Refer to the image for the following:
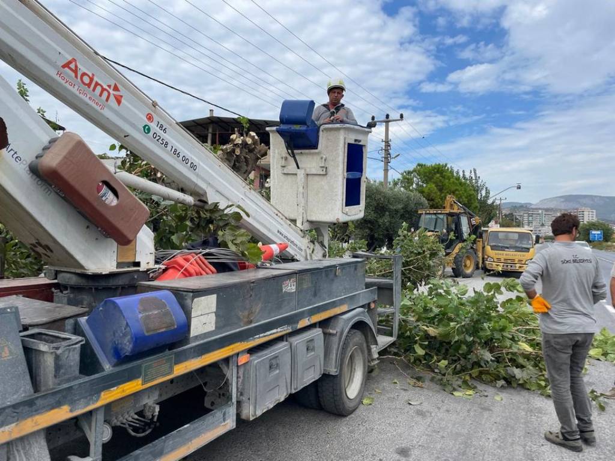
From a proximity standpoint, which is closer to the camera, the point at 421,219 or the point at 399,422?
the point at 399,422

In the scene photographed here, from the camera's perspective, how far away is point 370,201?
82.7 ft

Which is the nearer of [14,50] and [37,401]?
[37,401]

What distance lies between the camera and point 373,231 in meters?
25.5

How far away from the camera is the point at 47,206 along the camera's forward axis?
2781 millimetres

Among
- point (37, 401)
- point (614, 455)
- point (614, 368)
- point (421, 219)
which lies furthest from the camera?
point (421, 219)

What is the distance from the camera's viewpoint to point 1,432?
71.9 inches

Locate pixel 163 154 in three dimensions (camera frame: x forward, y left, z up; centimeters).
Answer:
(381, 120, 63)

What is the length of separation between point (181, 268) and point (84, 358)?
1.23 meters

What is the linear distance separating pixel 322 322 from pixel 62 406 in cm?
271

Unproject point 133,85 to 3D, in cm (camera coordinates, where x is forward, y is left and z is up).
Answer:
(350, 133, 111)

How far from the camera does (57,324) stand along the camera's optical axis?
262 centimetres

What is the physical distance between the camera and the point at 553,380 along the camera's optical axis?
426 cm

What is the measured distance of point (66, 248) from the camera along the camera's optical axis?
2.91 metres

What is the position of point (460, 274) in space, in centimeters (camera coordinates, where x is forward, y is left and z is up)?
(1856, -620, -178)

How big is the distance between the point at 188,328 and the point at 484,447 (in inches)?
122

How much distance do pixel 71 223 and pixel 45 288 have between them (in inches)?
31.6

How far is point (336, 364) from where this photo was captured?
4359 millimetres

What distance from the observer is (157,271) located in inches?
139

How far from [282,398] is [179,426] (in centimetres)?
110

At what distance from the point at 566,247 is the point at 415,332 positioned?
251 cm

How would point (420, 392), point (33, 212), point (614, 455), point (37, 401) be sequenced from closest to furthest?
1. point (37, 401)
2. point (33, 212)
3. point (614, 455)
4. point (420, 392)
